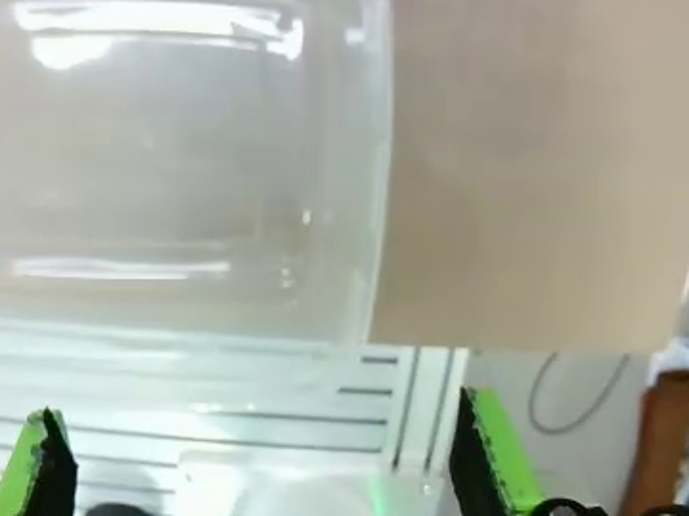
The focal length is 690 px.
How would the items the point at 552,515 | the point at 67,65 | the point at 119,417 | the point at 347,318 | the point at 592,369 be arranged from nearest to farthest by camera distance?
the point at 552,515, the point at 67,65, the point at 347,318, the point at 119,417, the point at 592,369

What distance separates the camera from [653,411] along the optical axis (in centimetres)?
146.2

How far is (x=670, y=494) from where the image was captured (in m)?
1.53

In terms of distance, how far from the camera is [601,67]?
0.37 meters

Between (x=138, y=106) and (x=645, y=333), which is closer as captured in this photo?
(x=138, y=106)

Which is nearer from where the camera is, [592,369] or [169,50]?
[169,50]

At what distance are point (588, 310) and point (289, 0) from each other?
0.844ft

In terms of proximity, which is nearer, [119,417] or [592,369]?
[119,417]

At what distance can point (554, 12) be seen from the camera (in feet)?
1.18

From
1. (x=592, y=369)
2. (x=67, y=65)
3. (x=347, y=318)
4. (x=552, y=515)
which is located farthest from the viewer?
(x=592, y=369)

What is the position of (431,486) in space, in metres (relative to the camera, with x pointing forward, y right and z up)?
(0.608, 0.083, -0.206)

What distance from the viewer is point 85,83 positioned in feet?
1.11

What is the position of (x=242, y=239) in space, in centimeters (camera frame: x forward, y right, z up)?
(37.8, -5.6, 1.0)

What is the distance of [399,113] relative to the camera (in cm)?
36.7

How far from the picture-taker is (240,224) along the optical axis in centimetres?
37.5

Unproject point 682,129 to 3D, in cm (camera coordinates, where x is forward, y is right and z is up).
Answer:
(39.1, 21.1, 7.8)

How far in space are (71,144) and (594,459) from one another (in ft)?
4.85

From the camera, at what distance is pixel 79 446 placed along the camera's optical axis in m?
0.57

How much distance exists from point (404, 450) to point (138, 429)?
0.23m

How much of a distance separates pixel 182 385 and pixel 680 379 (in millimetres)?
1355

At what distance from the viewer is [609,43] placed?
14.52 inches

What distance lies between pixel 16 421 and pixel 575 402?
1217 mm

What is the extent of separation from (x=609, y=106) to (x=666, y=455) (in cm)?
138.2
